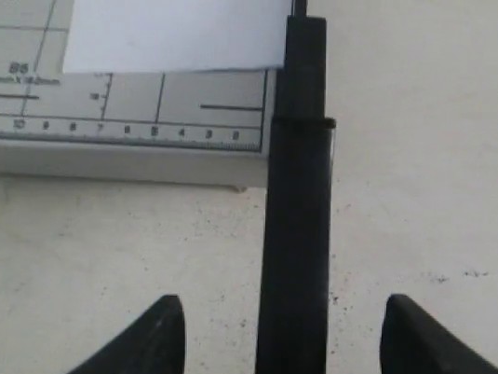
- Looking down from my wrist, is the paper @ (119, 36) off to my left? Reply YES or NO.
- YES
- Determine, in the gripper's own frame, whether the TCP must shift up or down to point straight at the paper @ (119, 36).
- up
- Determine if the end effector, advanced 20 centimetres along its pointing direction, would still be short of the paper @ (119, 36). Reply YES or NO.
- NO
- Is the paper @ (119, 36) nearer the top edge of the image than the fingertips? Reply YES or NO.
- YES
